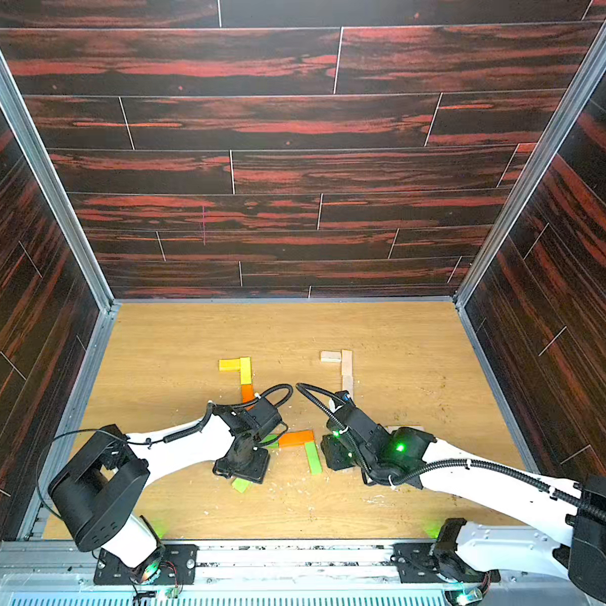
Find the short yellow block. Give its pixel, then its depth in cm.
(226, 365), 103.5 cm
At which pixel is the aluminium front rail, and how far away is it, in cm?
(231, 573), 74.0 cm
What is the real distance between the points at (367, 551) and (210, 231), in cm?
86.7
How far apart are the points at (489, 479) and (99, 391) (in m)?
0.922
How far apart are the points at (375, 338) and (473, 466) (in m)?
0.642
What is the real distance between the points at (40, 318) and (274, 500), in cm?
69.9
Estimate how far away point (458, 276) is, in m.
1.178
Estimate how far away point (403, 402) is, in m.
0.997
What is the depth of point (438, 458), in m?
0.534
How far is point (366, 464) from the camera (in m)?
0.610
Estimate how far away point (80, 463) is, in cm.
46.4
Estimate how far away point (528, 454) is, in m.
0.943
